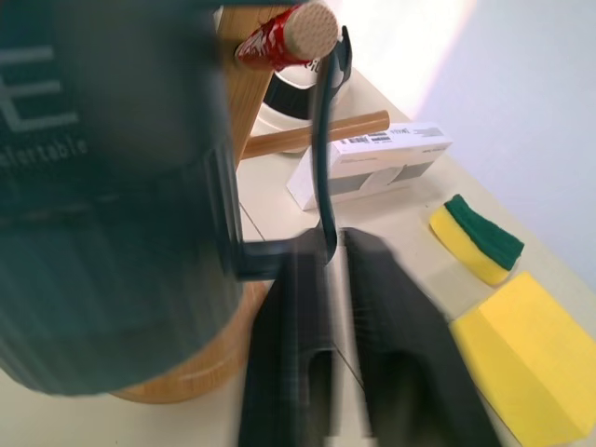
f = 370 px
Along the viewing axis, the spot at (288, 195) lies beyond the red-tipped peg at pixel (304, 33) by three hundred twelve millimetres.
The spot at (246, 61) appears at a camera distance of one hundred seven millimetres.
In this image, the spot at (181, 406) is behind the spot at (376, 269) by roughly one hundred forty-two millimetres.
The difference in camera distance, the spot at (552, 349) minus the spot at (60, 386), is two hundred fifteen millimetres.
